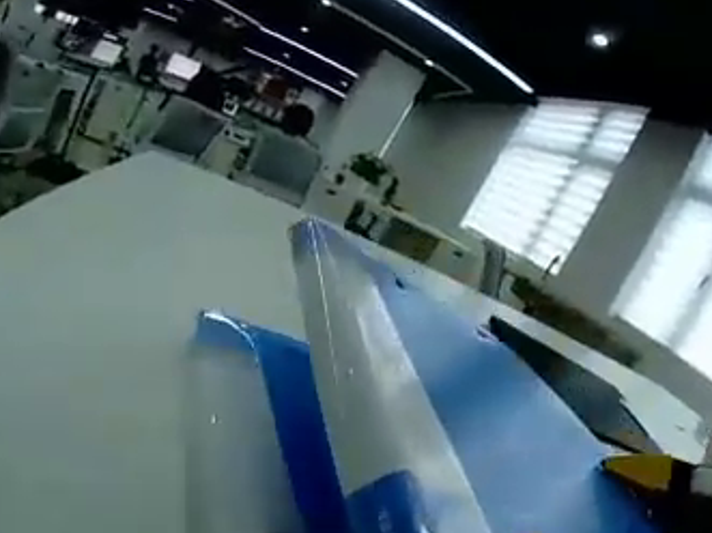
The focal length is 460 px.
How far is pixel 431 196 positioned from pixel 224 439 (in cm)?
597.3

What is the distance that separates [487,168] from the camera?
16.890 feet

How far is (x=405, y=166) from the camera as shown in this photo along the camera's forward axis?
6.66 metres

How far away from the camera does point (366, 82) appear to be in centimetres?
588.2

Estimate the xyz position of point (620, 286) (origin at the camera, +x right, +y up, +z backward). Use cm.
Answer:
(186.7, -10.0, -284.3)

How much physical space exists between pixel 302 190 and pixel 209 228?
2310 millimetres

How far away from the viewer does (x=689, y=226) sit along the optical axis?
2509 millimetres

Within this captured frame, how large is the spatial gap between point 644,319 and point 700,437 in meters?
1.85

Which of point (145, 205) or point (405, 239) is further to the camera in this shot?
point (405, 239)

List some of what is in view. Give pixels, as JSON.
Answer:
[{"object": "clear plastic edge strip", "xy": [244, 437]}]

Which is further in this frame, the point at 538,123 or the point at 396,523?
the point at 538,123

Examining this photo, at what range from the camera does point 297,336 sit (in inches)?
15.51

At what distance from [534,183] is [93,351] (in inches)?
178.39

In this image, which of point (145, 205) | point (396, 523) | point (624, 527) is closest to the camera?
point (396, 523)

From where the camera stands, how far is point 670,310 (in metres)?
2.43

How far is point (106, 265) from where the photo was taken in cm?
33.4

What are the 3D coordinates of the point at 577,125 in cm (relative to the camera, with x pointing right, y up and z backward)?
(212.2, 148.8, -400.9)

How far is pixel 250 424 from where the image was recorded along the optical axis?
0.782 feet
